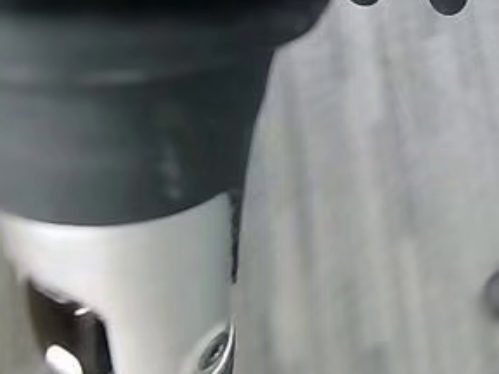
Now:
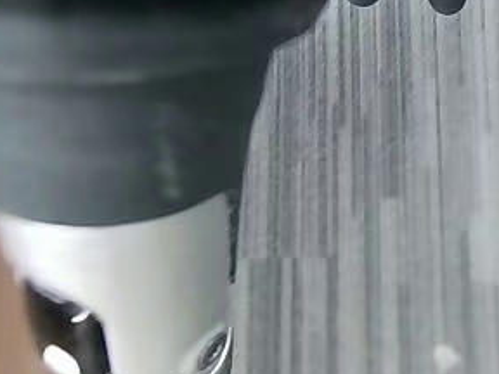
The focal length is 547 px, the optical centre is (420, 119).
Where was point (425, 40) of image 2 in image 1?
hidden
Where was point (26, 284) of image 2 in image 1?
on the gripper
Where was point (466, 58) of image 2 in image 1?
[291, 122]
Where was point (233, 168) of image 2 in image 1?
on the gripper
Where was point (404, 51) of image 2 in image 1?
hidden
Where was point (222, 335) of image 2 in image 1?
on the gripper
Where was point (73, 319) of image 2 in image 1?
on the gripper
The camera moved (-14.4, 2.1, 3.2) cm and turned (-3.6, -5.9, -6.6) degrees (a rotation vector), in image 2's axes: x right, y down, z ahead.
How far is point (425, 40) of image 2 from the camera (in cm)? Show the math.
Same point in image 1: hidden, so can't triangulate
Estimated depth ~ 68.9 cm
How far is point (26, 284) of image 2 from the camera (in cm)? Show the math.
Same point in image 1: it moves with the camera, so can't triangulate
Estimated depth ~ 6.2 cm
